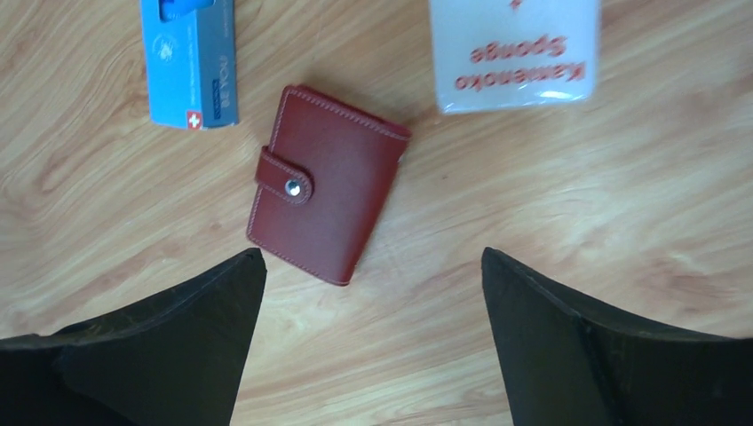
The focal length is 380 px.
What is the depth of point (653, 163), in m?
0.19
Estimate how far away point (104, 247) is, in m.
0.31
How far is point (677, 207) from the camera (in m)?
0.19
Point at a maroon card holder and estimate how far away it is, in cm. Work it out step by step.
Location: (330, 155)
Edge pixels: (259, 160), (380, 210)
Size in pixels = √((380 − 259)² + (210 − 160)²) = 131 px
Real size ≈ 7.7 cm
Depth = focal length × real size / size in pixels = 380 × 7.7 / 131 = 22.3 cm
